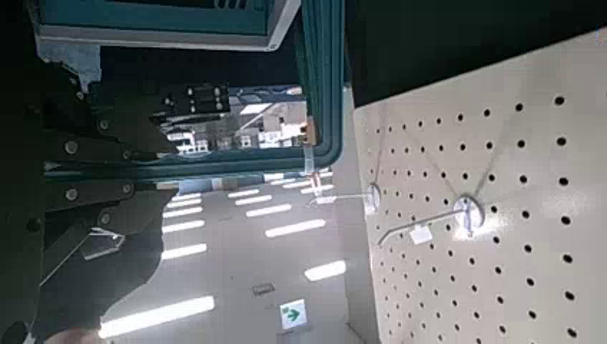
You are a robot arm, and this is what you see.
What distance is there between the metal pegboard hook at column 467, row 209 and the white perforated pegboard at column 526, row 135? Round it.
about 9 cm

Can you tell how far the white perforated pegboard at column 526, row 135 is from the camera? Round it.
about 24 cm

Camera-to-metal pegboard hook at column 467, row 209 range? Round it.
about 30 cm

